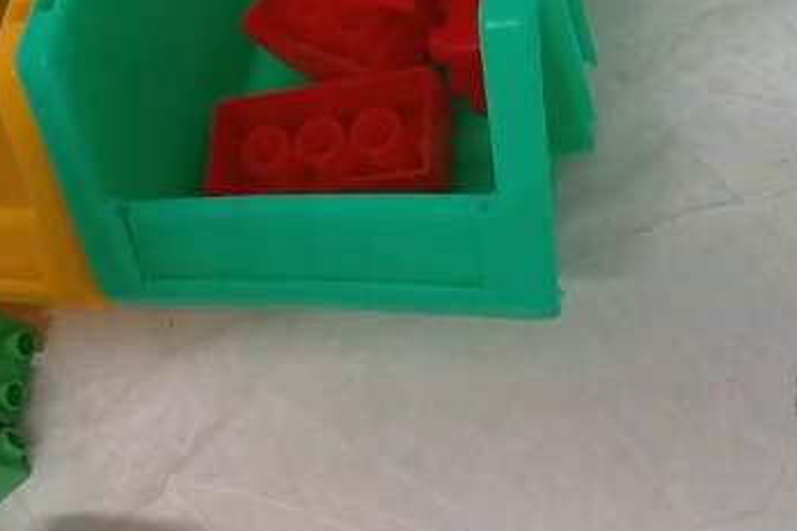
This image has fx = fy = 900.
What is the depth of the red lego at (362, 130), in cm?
24.8
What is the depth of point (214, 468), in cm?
24.3
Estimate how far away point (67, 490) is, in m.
0.26
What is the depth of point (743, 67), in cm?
22.7
